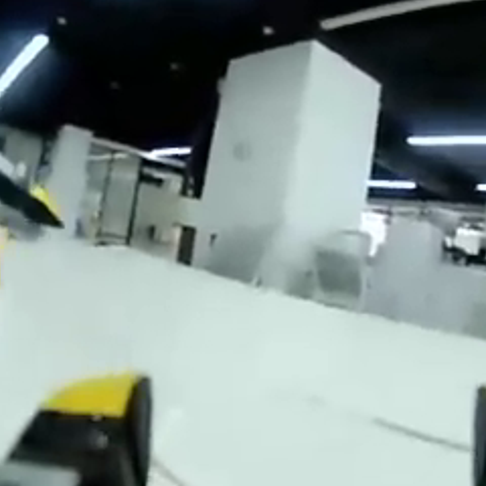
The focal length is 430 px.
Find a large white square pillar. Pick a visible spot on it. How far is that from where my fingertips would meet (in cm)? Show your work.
Where the fingertips would meet: pixel (343, 361), depth ≈ 12.8 cm
Large white square pillar: pixel (288, 167), depth ≈ 285.7 cm
Ahead = object depth - fingertip depth = 285.7 - 12.8 = 272.9 cm
Right of the fingertips ≈ -13.9 cm
Down from the fingertips ≈ -19.5 cm
Distance = √(ahead² + right² + down²) = √(272.9² + (-13.9)² + (-19.5)²) = 273.9 cm
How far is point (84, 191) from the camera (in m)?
5.216
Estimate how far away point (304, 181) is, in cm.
292.0
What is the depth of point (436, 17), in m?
2.823
